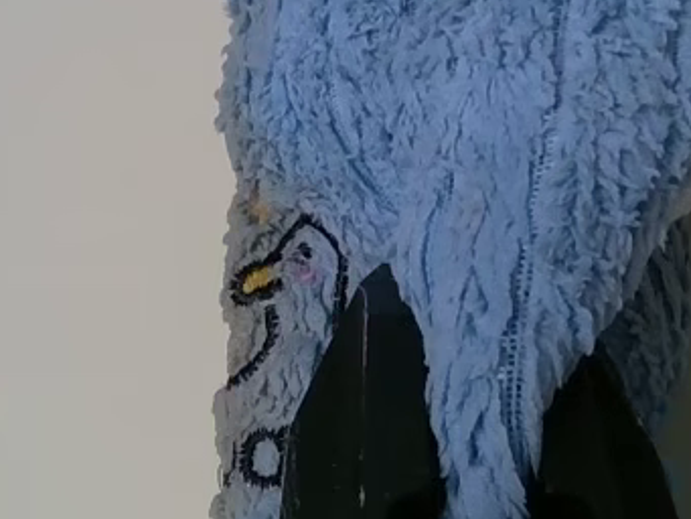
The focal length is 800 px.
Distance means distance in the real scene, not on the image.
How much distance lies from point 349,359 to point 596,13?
0.049m

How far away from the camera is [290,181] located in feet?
0.377

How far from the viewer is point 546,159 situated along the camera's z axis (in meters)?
0.088

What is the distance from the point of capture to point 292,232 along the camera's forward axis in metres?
0.116

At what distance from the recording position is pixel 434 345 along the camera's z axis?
0.088 metres

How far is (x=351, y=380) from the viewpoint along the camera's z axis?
0.090m

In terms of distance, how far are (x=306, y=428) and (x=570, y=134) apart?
43 mm

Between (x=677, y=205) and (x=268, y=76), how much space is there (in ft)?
0.191

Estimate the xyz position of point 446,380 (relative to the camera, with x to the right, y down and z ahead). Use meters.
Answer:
(0.011, 0.013, 0.085)

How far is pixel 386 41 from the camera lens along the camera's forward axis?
104 millimetres

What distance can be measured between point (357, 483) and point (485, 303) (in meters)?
0.023

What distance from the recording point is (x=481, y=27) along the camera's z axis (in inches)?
3.76

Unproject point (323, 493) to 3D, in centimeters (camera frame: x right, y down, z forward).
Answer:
(-0.2, 2.3, 7.9)

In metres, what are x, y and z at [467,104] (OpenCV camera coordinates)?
(0.014, -0.018, 0.093)

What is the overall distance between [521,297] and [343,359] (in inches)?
0.87

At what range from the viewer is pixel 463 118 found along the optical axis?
3.67 inches

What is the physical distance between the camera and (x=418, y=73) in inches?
3.91
